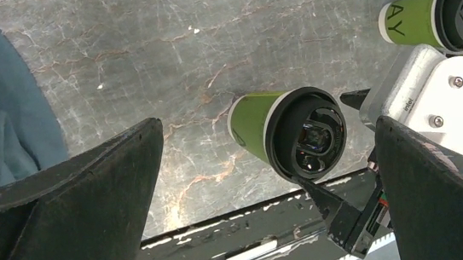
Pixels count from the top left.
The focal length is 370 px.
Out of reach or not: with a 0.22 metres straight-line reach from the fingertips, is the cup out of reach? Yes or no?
Yes
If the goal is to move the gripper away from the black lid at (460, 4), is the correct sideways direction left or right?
Left
